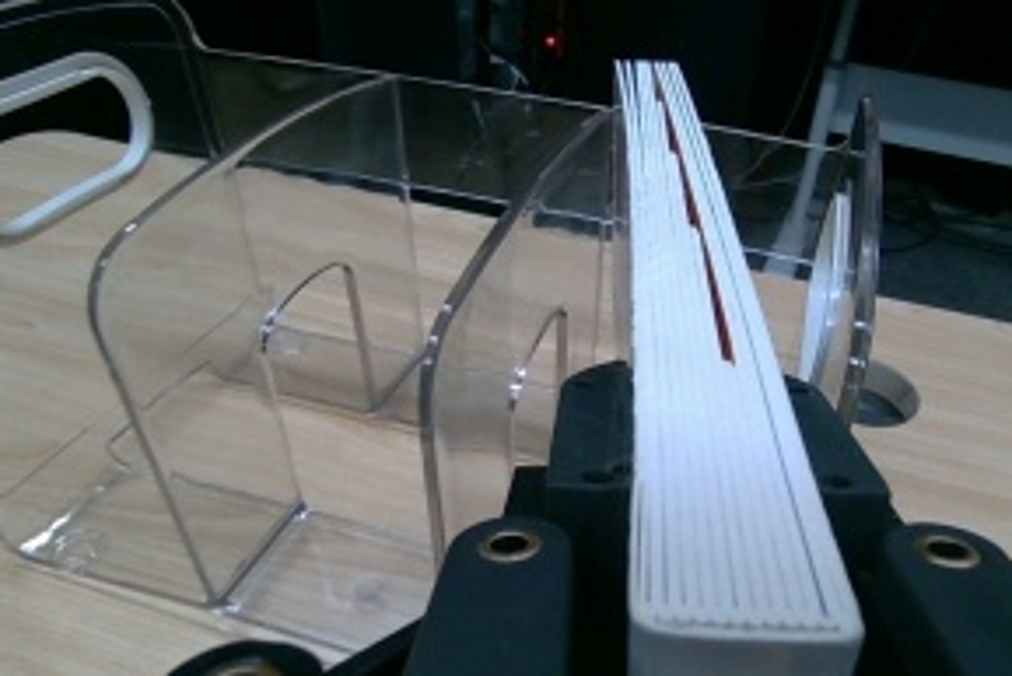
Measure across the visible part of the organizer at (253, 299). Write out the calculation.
Actual size ≈ 18.4 cm
Opposite edges: (151, 591), (289, 66)
Apparent size = √((289 - 151)² + (591 - 66)²) = 543 px
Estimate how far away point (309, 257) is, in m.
0.240
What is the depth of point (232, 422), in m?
0.218
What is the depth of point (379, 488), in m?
0.283
